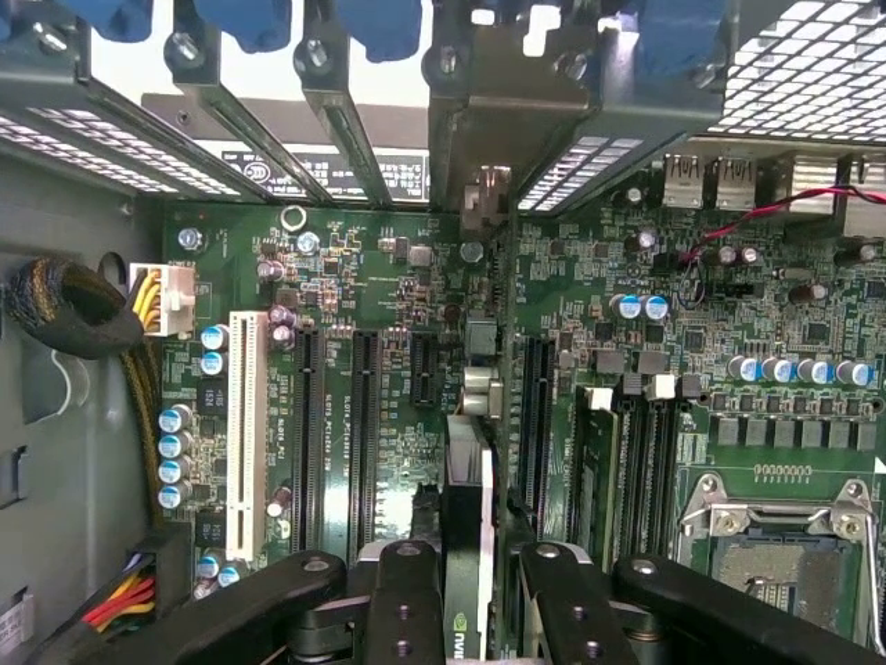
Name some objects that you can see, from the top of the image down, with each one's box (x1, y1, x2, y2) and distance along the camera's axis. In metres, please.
1. red and black wire: [677, 184, 886, 309]; 0.197 m
2. green motherboard: [163, 204, 886, 641]; 0.196 m
3. black cable bundle: [6, 258, 162, 524]; 0.134 m
4. white power connector: [127, 263, 195, 338]; 0.179 m

